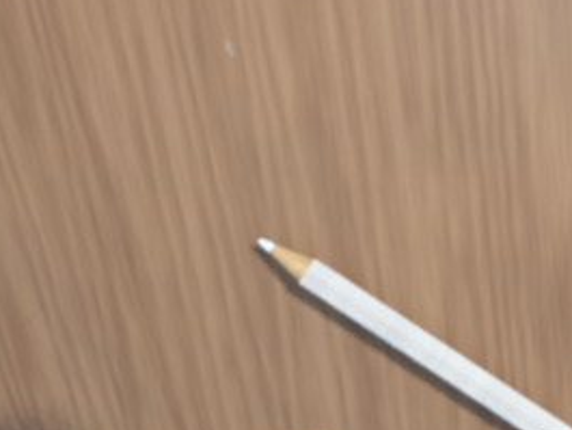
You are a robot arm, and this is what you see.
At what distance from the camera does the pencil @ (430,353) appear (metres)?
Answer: 0.167 m
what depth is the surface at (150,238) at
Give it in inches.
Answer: 7.5 in
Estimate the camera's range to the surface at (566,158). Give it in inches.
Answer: 6.1 in
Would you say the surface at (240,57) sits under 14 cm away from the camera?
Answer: No
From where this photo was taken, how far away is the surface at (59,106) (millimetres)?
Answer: 189 mm
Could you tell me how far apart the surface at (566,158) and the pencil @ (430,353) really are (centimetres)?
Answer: 6.0 cm
